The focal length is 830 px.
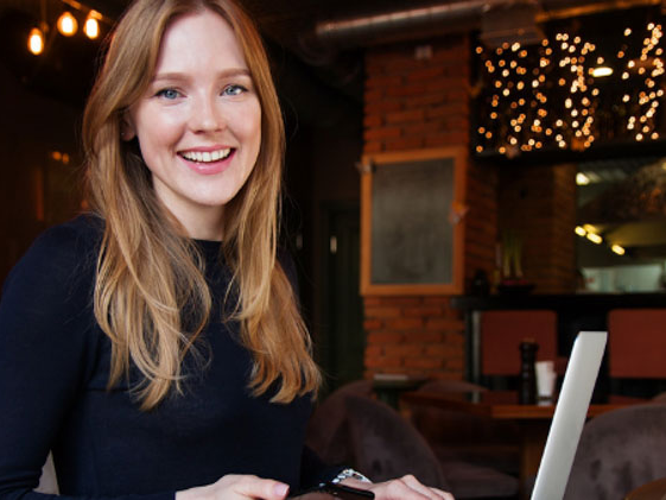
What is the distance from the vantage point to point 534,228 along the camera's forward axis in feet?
27.1

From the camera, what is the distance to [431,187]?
617 centimetres

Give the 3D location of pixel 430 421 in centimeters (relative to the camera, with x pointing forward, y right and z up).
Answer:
(410, 48, -84)

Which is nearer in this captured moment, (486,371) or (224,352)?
(224,352)

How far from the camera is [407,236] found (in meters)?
6.25

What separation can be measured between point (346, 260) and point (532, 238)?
90.4 inches

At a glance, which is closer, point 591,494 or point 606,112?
point 591,494

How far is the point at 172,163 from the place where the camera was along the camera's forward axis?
1.05 m

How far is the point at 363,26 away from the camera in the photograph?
5801 millimetres

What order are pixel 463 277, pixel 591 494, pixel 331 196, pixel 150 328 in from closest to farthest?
pixel 150 328
pixel 591 494
pixel 463 277
pixel 331 196

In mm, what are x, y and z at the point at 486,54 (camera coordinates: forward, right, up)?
(6364, 1172, 1500)

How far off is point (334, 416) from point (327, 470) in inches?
96.1

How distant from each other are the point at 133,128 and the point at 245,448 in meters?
0.44

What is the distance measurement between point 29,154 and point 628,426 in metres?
7.05

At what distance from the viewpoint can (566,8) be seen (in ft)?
17.7

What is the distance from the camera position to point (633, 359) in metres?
4.87

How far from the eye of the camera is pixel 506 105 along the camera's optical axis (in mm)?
6418

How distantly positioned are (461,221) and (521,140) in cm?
89

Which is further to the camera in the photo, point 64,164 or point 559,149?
point 64,164

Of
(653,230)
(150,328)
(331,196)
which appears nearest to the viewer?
(150,328)

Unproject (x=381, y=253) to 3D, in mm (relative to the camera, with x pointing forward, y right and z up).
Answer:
(6347, 372, -27)

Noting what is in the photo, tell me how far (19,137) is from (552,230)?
5337mm

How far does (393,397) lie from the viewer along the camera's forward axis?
172 inches
